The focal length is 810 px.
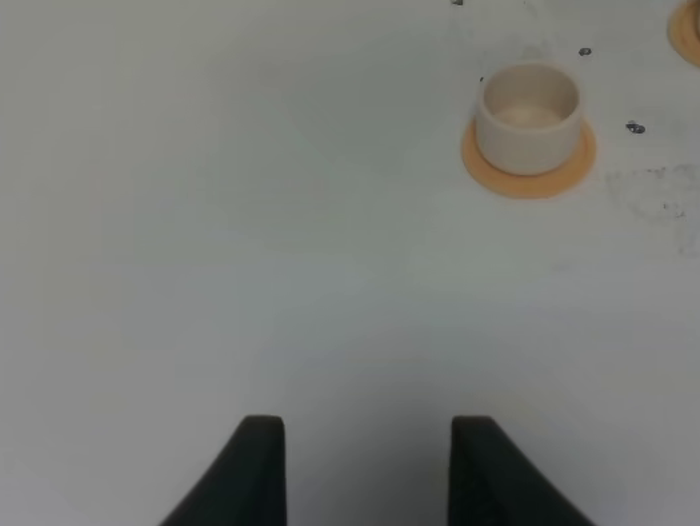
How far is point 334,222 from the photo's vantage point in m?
0.435

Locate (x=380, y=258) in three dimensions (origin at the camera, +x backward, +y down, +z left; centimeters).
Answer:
(-41.8, -0.2, -1.6)

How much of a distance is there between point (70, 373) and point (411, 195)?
0.197 metres

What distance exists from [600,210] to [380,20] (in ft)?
0.669

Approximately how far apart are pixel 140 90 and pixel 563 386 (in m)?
0.319

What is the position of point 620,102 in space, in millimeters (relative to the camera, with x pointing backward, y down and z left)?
(-465, -92, -155)

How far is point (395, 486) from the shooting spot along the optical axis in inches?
13.58

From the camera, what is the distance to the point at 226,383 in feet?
1.255

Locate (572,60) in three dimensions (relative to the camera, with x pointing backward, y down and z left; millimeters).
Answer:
(-489, -122, -135)

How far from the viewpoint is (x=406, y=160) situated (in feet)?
1.495

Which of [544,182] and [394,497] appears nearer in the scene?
[394,497]

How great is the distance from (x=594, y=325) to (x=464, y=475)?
288 mm

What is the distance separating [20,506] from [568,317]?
26.1cm

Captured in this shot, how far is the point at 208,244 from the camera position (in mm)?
434

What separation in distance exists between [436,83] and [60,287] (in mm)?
246

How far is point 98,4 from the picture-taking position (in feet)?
1.884

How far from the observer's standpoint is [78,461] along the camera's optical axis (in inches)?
14.44

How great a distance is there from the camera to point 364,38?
52.3 cm

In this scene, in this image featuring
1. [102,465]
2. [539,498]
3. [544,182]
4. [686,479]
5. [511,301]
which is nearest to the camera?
[539,498]

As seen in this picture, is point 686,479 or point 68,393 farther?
point 68,393

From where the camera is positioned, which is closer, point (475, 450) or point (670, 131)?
point (475, 450)

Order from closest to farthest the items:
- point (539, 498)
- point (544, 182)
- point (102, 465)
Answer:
point (539, 498)
point (102, 465)
point (544, 182)

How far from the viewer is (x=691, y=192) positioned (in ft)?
1.382
